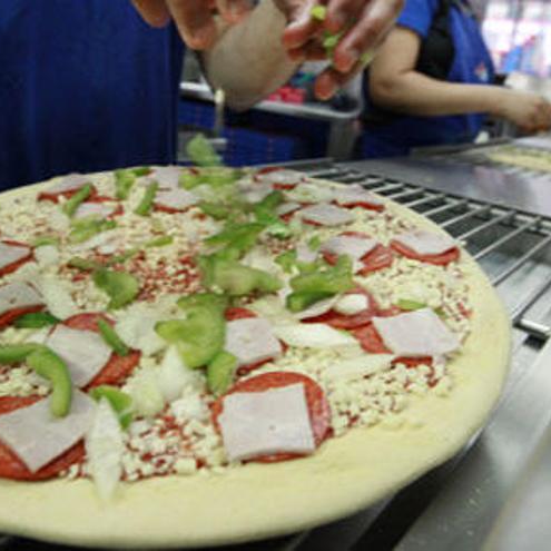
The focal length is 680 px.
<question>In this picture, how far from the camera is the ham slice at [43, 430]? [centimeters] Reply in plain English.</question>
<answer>I'd say 30.7 cm.</answer>
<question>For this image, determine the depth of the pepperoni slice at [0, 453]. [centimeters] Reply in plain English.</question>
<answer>I'd estimate 30.2 cm.</answer>
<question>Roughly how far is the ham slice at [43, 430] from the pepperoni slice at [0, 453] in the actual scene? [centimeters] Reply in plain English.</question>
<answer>About 2.0 cm, straight-line.</answer>
